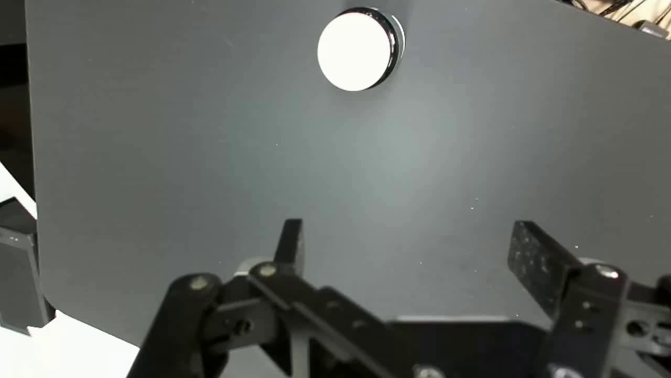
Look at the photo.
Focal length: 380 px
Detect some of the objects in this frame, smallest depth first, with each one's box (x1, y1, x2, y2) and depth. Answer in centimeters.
black plastic part: [633, 20, 669, 39], 35.6 cm
black plastic part: [0, 199, 55, 334], 79.8 cm

